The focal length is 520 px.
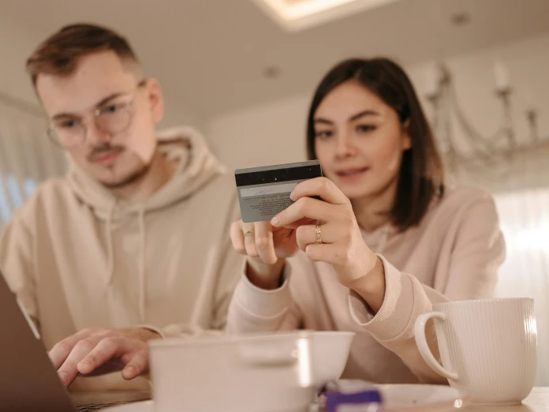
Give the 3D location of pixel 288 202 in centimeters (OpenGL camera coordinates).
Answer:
(1, 0, -56)

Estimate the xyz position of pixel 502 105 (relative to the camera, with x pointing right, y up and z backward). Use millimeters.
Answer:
(1480, 652, -3368)

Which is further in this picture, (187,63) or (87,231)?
(187,63)

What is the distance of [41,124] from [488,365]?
3.02 m

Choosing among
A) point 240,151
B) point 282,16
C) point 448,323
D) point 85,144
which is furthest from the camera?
point 240,151

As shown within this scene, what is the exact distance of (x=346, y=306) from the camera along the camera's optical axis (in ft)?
3.08

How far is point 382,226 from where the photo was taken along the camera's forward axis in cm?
102

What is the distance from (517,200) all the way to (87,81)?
122 inches

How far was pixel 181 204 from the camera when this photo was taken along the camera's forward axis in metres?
1.25

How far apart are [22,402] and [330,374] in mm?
270

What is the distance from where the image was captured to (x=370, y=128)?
3.33ft

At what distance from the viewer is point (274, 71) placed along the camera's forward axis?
3586mm

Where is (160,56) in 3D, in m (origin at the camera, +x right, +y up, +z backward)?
(-0.72, 0.94, -3.31)

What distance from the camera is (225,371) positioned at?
1.22 feet

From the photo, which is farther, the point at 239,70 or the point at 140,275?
the point at 239,70

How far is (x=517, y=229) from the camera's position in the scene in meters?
3.41

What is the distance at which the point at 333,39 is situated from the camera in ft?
10.4

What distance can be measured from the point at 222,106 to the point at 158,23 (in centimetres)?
121

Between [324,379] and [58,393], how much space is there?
224 millimetres

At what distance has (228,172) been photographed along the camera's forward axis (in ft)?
4.32

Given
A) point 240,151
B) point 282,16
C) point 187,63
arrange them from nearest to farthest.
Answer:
point 282,16 < point 187,63 < point 240,151

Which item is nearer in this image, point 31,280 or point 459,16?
point 31,280

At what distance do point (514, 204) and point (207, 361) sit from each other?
3484 mm
